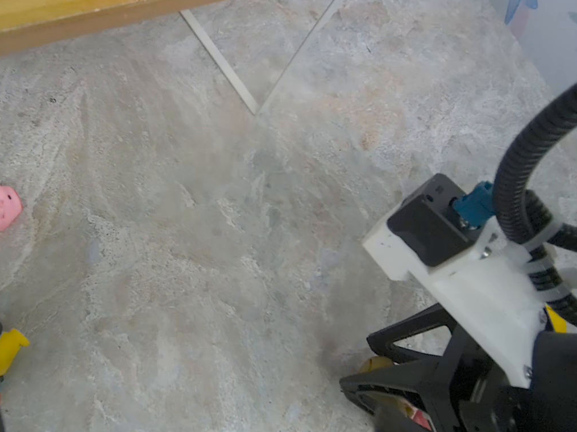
<question>distance from camera to the point at (459, 150) in cm? Tell me briefly.</question>
<answer>Looks like 51.0 centimetres.</answer>
<question>What's the distance from my viewpoint to the point at (254, 78) in cm? Tell me briefly.</question>
<answer>Close to 40.5 centimetres.</answer>
<question>Which one is closer up, the point at (559, 399) or the point at (363, 142)? Tell me briefly.</question>
<answer>The point at (559, 399), I think.</answer>
<question>Are the camera and the point at (268, 393) less than 20 centimetres apart?</question>
<answer>No</answer>
<question>So how far away from us is the point at (380, 260) in this picture in cm? Tell me briefly.</question>
<answer>22.7 centimetres.</answer>
<question>How far does the point at (356, 227) lie from the point of view of this shot in cm? Answer in a sentence.</question>
<answer>Its depth is about 38.6 centimetres.</answer>
